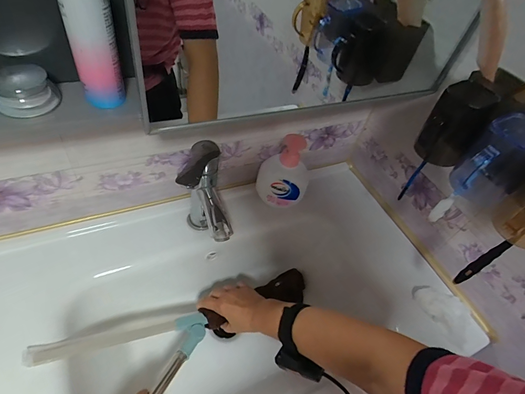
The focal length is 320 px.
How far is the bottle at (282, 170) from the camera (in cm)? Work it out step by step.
Edges: (288, 134), (287, 206)
Real span ~ 14.5 cm
Span in the image = sqrt((288 - 287)**2 + (206 - 134)**2) = 72 px
Distance from the camera = focal length * real span / span in the image = 320 * 14.5 / 72 = 64.4 cm
